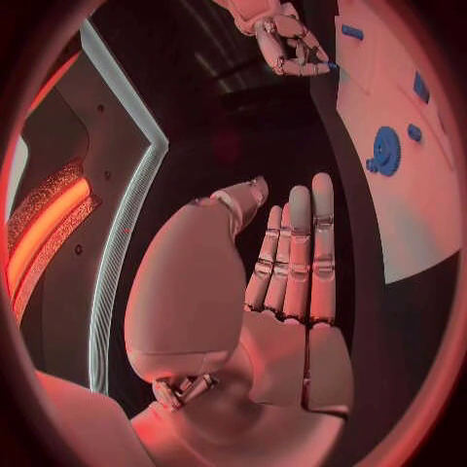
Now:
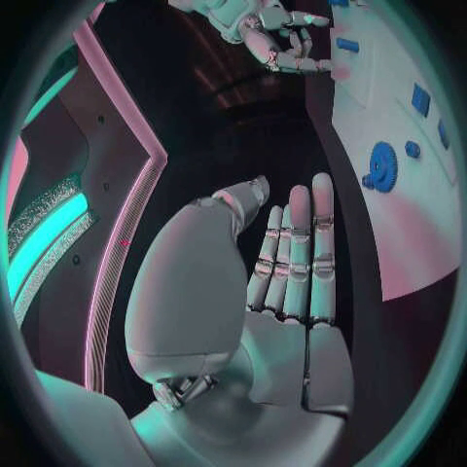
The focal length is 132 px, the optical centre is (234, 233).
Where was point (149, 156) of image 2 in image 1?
[150, 143]
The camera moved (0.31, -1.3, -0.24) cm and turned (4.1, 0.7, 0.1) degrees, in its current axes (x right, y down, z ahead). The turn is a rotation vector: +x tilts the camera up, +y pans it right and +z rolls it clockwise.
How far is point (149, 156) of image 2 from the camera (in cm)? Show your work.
Same point in image 1: (150, 143)
Lens distortion: too large to triangulate
Depth ~ 146.3 cm
